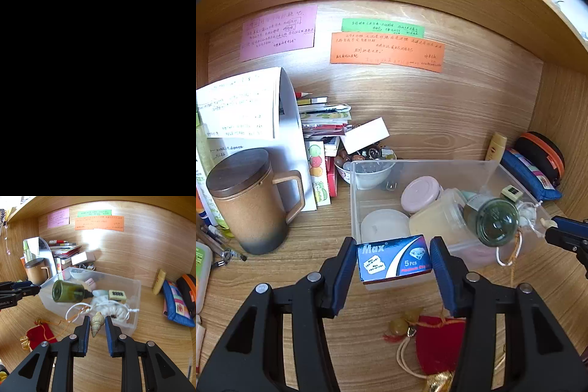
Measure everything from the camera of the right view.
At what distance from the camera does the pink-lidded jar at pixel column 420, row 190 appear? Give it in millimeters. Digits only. 255
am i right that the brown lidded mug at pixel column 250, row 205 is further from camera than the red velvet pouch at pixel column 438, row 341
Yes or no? Yes.
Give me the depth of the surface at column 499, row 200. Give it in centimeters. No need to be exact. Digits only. 13
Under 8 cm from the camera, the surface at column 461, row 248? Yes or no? No.
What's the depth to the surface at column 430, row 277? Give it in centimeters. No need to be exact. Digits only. 20
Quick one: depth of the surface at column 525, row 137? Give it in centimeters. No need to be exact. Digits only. 37
